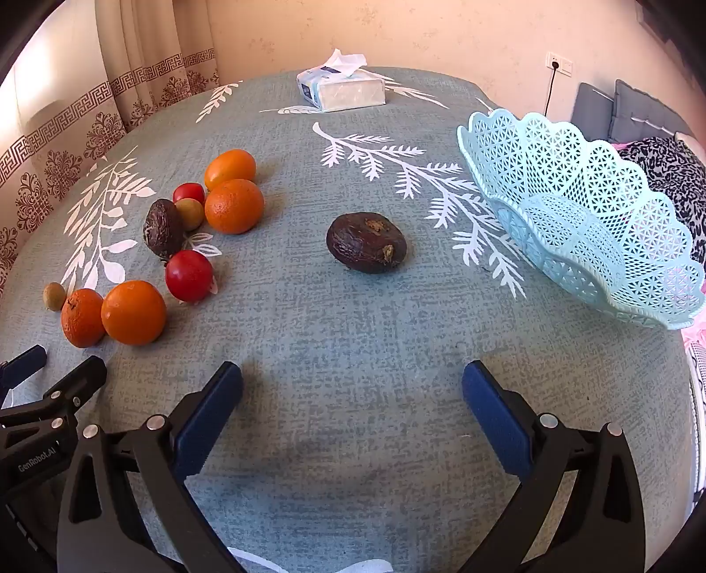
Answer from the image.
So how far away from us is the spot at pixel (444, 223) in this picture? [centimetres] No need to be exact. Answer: Roughly 16cm from the viewpoint.
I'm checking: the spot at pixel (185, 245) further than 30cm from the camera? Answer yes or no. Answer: no
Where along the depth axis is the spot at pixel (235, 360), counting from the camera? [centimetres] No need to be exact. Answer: 11cm.
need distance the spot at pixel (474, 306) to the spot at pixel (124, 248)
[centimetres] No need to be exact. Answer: My estimate is 26cm.
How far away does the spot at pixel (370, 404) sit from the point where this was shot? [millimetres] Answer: I'd estimate 102mm.
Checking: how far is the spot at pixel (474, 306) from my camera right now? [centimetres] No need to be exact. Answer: 13cm from the camera.
